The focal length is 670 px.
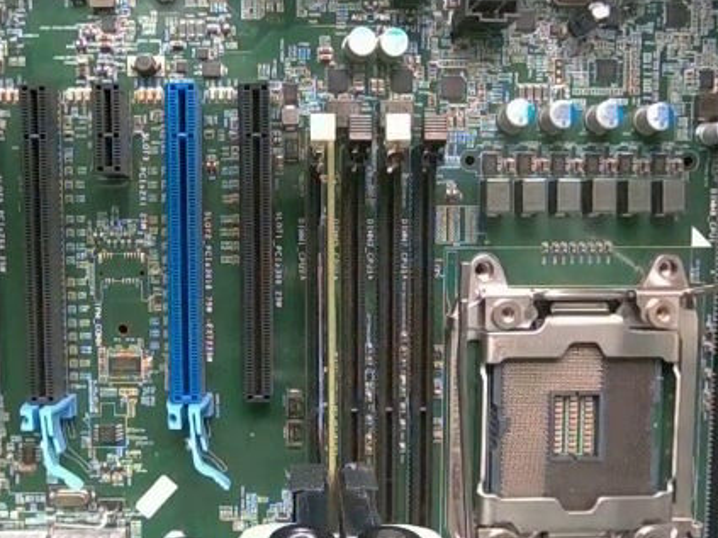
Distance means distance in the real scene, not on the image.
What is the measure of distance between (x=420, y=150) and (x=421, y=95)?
1.7cm

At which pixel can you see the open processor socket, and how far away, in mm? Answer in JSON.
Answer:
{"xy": [572, 409], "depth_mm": 208}

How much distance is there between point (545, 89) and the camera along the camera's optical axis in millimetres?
205

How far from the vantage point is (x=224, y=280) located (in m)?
0.196

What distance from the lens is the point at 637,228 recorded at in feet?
0.689

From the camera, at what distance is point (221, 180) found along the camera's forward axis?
0.194 metres

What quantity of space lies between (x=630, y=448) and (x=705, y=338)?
0.041m

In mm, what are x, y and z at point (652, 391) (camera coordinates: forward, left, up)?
(211, -89, -37)

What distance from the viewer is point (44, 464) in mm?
178

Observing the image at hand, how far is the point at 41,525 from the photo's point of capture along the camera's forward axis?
0.632ft

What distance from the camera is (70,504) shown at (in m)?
0.193

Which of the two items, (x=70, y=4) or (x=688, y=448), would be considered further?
(x=688, y=448)

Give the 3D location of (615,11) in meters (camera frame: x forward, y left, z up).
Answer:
(0.206, -0.076, 0.077)

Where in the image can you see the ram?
(333,301)

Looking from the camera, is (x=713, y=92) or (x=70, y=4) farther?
(x=713, y=92)

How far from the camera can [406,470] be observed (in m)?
0.203

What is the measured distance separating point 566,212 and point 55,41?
0.517ft
